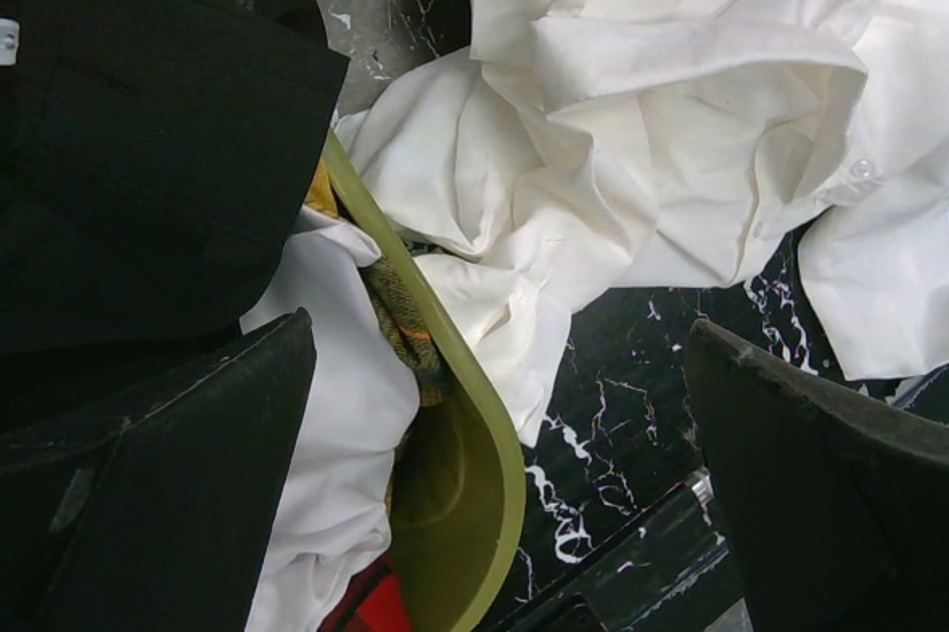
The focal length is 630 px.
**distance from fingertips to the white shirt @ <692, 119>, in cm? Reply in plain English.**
The distance separating the white shirt @ <692, 119> from the fingertips is 27.2 cm.

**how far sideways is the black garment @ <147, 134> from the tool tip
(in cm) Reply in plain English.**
The left/right displacement of the black garment @ <147, 134> relative to the tool tip is 8.6 cm to the left.

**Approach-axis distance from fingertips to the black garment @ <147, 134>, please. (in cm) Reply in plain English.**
Moving straight along its axis, the tool tip reaches the level of the black garment @ <147, 134> after 3.8 cm.

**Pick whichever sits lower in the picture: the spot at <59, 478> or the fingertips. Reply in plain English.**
The spot at <59, 478> is lower in the picture.

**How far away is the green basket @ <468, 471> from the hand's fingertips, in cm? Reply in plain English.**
The separation between the fingertips and the green basket @ <468, 471> measures 12.6 cm.

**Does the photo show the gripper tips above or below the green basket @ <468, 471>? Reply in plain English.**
In the photo, the gripper tips are above the green basket @ <468, 471>.

